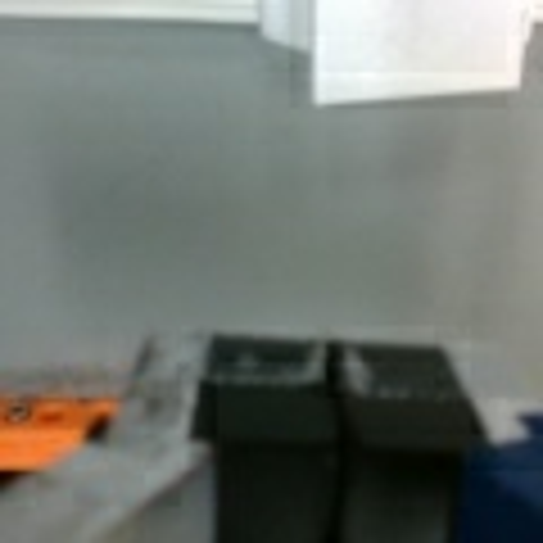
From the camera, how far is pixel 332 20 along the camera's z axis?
5.45 inches

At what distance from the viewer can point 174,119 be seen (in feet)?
0.559

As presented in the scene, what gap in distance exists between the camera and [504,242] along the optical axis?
181 mm

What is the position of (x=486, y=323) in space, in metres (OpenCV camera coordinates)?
(0.053, 0.009, 0.191)

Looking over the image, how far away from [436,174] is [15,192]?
10.8 cm

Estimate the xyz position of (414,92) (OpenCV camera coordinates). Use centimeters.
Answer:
(2.5, -4.1, 14.2)

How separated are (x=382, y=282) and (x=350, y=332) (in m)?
0.017

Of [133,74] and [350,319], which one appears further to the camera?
[350,319]

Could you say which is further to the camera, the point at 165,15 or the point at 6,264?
the point at 6,264

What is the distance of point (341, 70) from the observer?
141 mm

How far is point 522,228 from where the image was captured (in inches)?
7.05

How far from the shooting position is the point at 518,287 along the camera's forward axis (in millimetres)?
186

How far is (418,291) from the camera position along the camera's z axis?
0.614 ft

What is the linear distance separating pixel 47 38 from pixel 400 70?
8.5 centimetres

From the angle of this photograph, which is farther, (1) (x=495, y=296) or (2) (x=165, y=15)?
(1) (x=495, y=296)

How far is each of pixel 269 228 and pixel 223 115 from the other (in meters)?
0.031

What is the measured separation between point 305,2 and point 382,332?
9.1 centimetres

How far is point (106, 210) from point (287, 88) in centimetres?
5.7

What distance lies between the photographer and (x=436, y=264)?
0.603 ft

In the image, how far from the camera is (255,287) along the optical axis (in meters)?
0.188

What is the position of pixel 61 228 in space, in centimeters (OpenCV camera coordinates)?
(-6.2, -1.7, 18.3)
